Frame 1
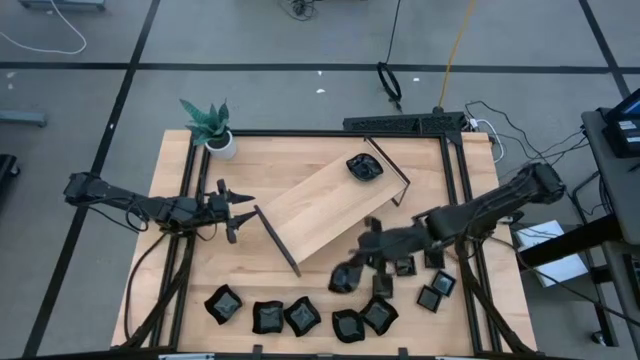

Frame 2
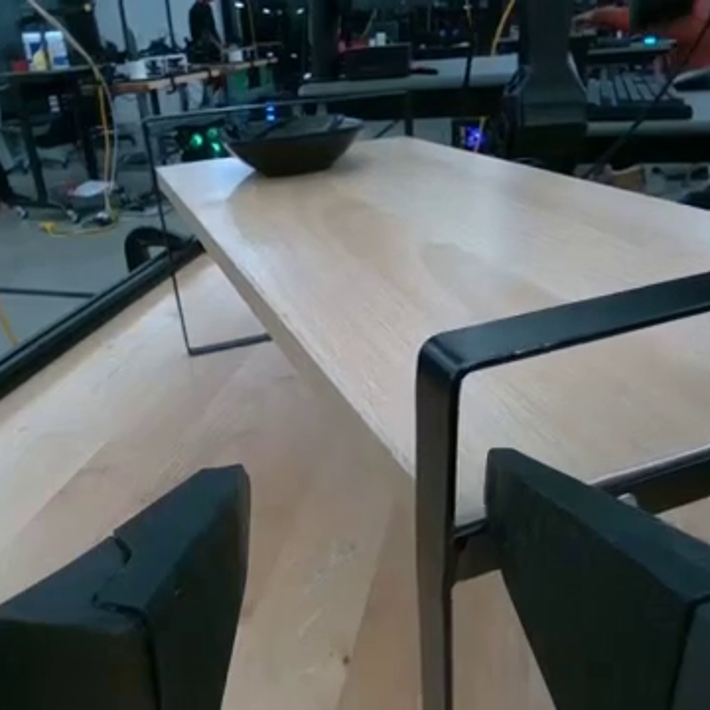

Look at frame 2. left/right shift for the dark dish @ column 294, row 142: Left 1.6 centimetres
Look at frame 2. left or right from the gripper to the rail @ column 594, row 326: Right
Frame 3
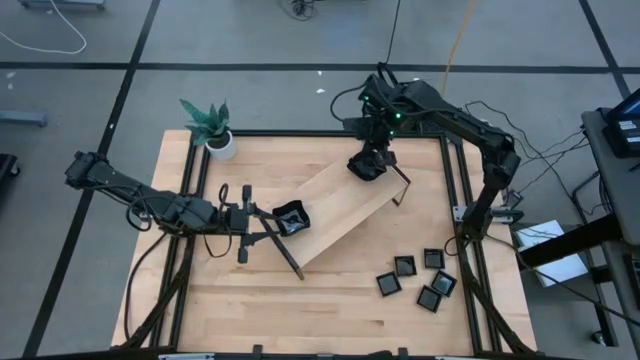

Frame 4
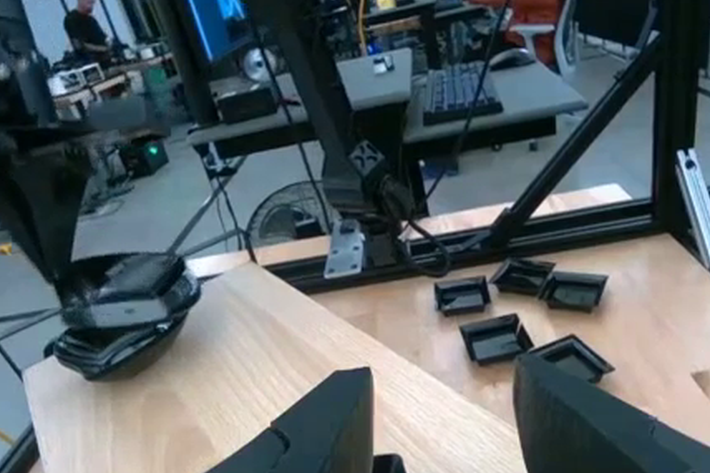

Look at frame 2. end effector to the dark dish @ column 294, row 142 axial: 30.8 centimetres
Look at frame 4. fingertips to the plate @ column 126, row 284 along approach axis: 24.0 centimetres
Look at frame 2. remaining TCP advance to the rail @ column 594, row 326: 0.6 centimetres
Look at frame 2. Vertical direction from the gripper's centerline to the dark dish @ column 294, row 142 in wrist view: Up
